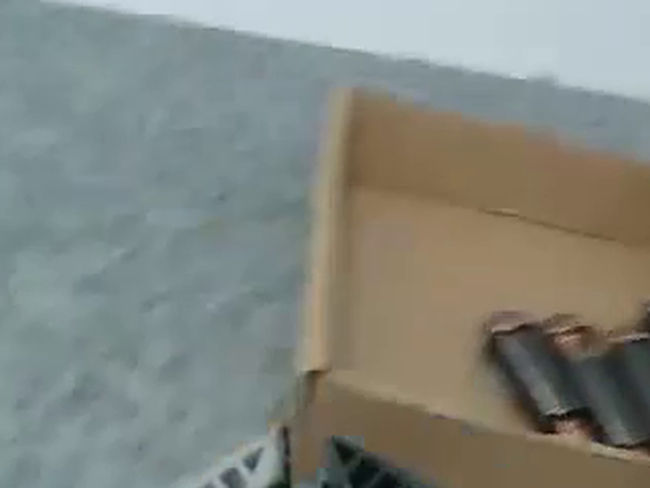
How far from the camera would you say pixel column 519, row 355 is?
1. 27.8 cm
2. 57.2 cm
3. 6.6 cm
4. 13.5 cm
1. 27.8 cm
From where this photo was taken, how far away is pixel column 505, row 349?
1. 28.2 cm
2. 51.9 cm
1. 28.2 cm
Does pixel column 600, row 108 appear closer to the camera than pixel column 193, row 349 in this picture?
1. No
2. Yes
1. No
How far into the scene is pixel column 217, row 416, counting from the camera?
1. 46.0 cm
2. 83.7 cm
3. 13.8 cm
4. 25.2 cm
4. 25.2 cm
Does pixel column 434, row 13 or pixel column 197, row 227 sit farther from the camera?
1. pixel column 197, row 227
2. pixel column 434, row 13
2. pixel column 434, row 13
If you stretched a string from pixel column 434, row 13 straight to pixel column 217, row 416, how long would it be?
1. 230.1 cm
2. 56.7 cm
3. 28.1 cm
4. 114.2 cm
3. 28.1 cm
